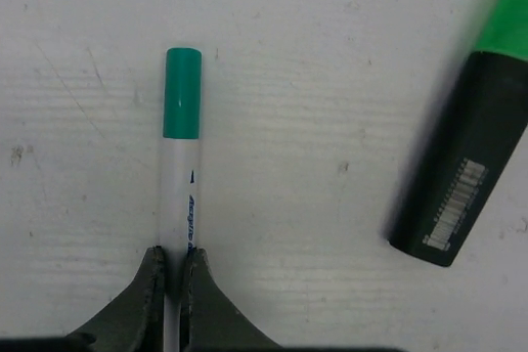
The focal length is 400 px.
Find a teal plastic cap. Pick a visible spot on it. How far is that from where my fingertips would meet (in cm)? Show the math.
Where the fingertips would meet: pixel (185, 256), depth ≈ 14.8 cm
Teal plastic cap: pixel (182, 92), depth ≈ 13.0 cm
Ahead = object depth - fingertip depth = 13.0 - 14.8 = -1.8 cm
Right of the fingertips ≈ 0.0 cm
Down from the fingertips ≈ -5.6 cm
Distance = √(ahead² + right² + down²) = √((-1.8)² + 0.0² + (-5.6)²) = 5.9 cm
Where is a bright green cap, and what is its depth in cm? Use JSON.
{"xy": [511, 8], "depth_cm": 12.7}
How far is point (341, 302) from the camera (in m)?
0.155
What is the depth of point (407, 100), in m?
0.144
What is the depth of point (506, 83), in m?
0.128
